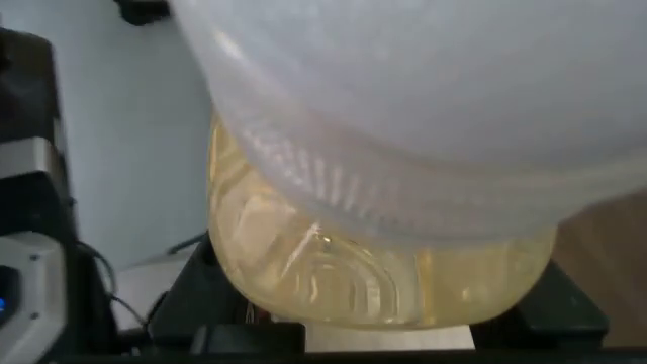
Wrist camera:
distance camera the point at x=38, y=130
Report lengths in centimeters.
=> roughly 52.3cm
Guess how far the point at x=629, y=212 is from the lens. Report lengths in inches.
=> roughly 15.6in
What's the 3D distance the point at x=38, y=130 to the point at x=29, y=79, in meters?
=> roughly 0.119m
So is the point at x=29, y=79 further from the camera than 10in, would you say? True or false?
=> true
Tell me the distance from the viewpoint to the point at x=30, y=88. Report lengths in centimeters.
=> roughly 56.0cm
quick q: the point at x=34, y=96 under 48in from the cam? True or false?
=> true
